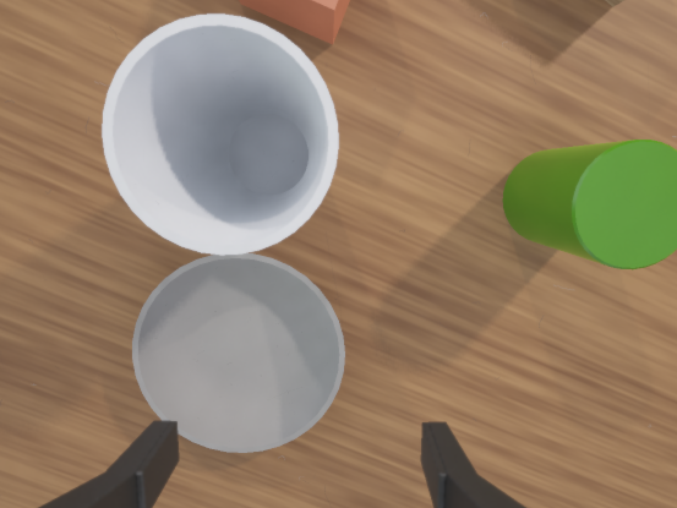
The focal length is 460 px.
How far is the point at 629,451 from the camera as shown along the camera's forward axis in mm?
283

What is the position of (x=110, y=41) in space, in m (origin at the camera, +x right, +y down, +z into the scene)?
(-0.117, -0.110, 0.235)

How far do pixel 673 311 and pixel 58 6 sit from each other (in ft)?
1.24

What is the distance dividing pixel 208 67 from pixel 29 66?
5.54 inches

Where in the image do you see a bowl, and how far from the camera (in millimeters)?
(239, 353), 262 millimeters

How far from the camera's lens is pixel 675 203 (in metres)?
0.18

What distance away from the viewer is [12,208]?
0.25 meters

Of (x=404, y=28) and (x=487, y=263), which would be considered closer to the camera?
(x=404, y=28)

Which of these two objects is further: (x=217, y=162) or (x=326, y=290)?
(x=326, y=290)

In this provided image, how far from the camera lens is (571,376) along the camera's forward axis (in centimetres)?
27.4

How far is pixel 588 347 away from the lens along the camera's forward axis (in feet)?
0.89

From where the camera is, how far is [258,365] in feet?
0.86

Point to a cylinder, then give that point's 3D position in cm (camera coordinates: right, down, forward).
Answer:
(605, 201), at (10.6, -2.1, 18.0)

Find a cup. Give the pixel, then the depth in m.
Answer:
(220, 134), 0.224 m

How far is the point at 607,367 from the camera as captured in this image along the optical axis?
0.897 ft

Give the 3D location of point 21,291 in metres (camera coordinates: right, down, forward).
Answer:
(-0.178, 0.021, 0.257)

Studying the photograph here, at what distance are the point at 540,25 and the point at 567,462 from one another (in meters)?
0.26

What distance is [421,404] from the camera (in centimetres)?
27.4

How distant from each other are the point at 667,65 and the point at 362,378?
241mm

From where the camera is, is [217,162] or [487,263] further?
[487,263]
